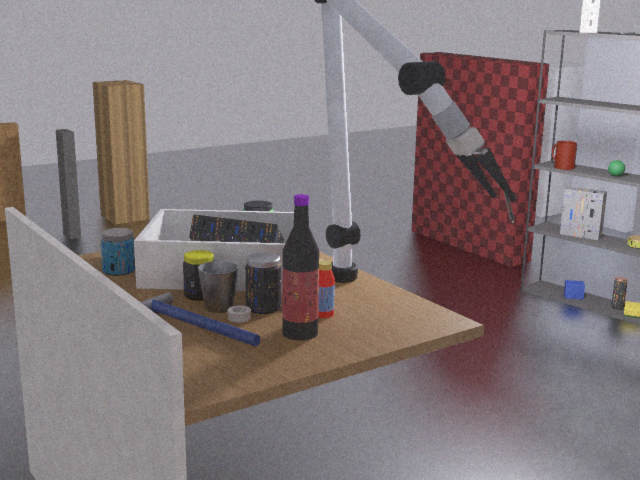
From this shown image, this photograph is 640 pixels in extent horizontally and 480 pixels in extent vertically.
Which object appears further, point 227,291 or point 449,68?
point 449,68

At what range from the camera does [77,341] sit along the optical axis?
5.985ft

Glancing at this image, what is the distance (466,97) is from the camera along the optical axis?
13.903ft

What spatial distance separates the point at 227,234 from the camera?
2095mm

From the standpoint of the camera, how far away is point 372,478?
237.2 centimetres

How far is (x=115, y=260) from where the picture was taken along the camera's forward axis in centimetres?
211.8

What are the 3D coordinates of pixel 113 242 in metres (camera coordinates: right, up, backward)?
(-0.514, -0.006, -2.108)

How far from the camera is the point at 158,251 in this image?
202.3 cm

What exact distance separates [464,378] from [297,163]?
3731mm

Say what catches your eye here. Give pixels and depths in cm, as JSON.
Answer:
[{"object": "bottle", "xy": [300, 277], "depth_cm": 172.7}, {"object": "hammer", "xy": [199, 320], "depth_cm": 181.1}]

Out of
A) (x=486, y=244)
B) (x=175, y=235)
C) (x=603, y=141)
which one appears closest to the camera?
(x=175, y=235)

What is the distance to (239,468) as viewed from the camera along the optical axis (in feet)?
7.906

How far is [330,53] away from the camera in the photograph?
2007mm

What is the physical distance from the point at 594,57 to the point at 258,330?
361.2 cm

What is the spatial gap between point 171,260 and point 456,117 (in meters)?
0.804

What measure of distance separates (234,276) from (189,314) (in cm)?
13.5

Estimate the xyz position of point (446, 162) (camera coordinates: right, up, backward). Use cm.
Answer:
(66.2, 40.5, -443.0)

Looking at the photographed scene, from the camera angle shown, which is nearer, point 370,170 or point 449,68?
point 449,68
